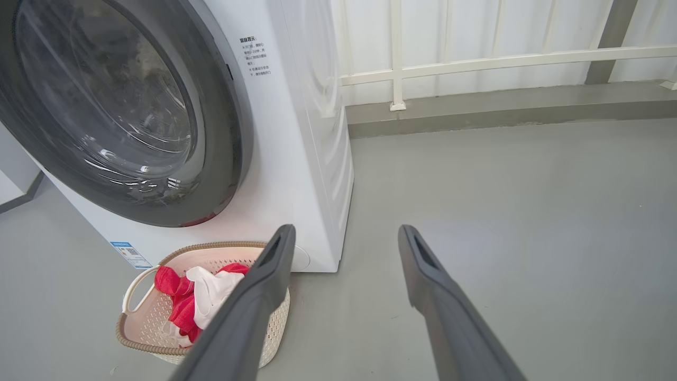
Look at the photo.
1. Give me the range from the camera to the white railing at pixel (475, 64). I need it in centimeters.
approximately 114.4 cm
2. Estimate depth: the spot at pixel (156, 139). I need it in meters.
approximately 0.499 m
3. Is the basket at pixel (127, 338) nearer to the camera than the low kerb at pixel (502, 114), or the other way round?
the basket
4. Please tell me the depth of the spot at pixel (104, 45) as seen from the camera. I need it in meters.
approximately 0.390 m
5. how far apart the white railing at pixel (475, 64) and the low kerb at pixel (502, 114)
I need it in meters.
approximately 0.264 m
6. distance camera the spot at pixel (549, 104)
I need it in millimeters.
approximately 1059 mm
